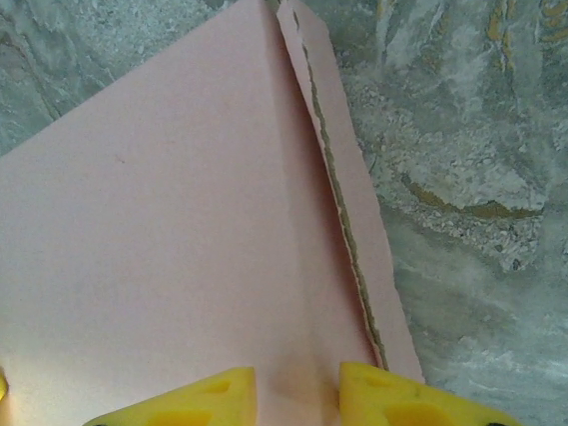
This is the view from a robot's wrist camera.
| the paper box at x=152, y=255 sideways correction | left by 45 millimeters |
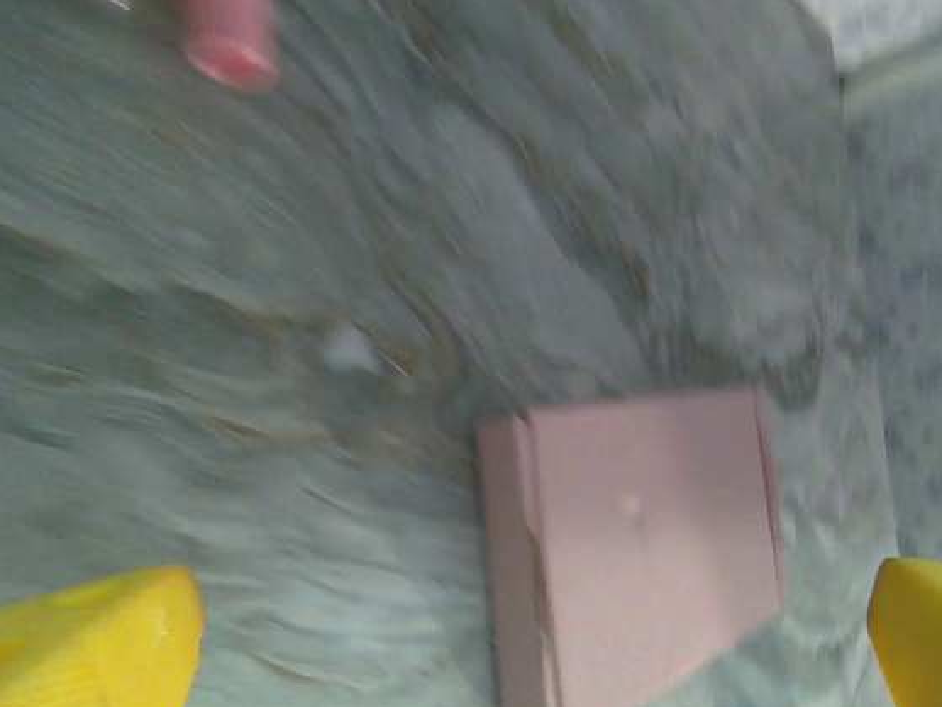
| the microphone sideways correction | left by 94 millimeters |
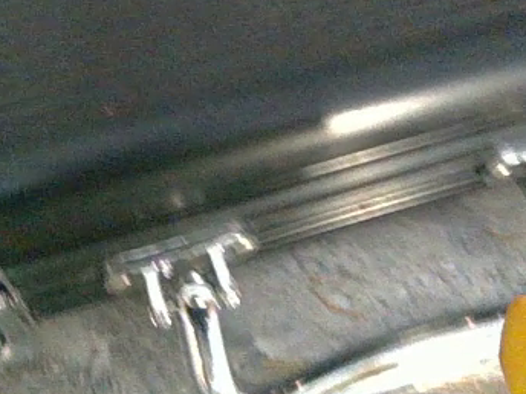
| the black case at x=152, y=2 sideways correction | left by 10 millimeters |
